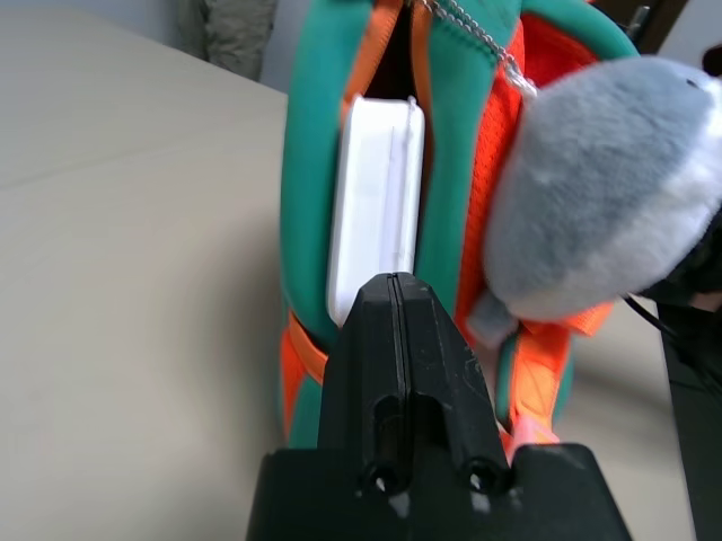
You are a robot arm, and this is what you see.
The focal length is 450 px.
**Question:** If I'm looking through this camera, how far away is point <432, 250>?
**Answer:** 0.16 m.

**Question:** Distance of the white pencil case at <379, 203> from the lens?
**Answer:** 0.16 m.

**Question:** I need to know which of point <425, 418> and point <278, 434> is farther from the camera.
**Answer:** Point <278, 434>.

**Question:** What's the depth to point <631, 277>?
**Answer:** 0.14 m.

